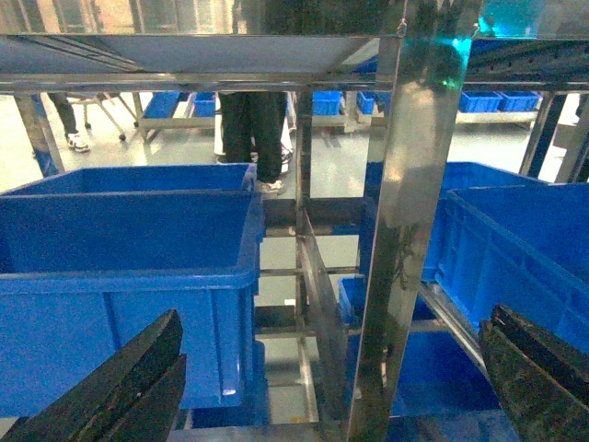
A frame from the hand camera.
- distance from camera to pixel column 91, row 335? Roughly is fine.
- It's 37 centimetres away.
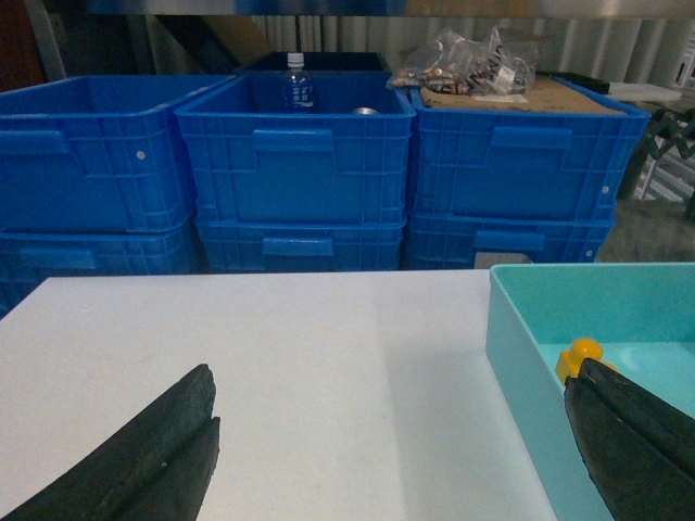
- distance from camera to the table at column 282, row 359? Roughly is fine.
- It's 47 centimetres away.
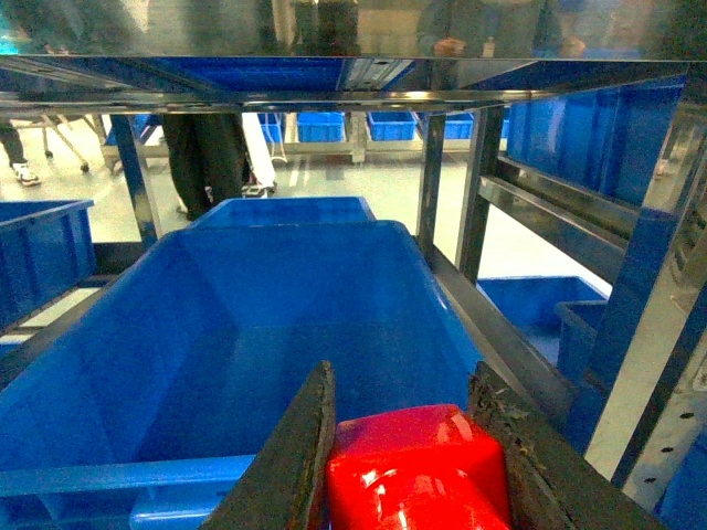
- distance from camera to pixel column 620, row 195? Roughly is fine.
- It's 60 centimetres away.
